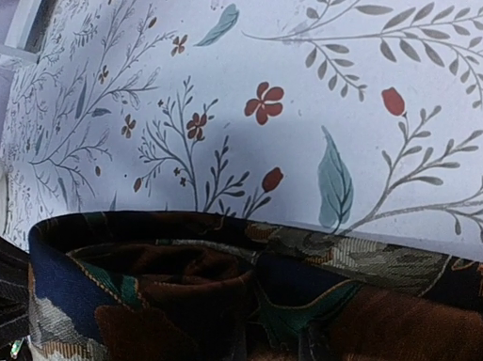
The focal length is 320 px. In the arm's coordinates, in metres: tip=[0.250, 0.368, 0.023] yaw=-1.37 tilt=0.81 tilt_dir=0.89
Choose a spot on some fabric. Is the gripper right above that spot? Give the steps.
Fabric: pixel (141, 294)
Where the gripper would land: (291, 326)
Error right in the picture ≈ -0.004 m
Error up in the picture ≈ 0.021 m
Picture right, in the arm's axes = (cos(yaw), sin(yaw)) = (cos(-1.37), sin(-1.37)) = (0.199, -0.980)
Picture up, in the arm's axes = (-sin(yaw), cos(yaw)) = (0.980, 0.199)
Move = error right × picture right + error up × picture up = -0.004 × (0.199, -0.980) + 0.021 × (0.980, 0.199) = (0.020, 0.008) m
Target = tip + move = (0.250, 0.368) + (0.020, 0.008) = (0.270, 0.376) m
Length of the move = √(0.020² + 0.008²) = 0.022 m
Lined up (within 0.02 m)? 0.022 ≥ 0.02, so no
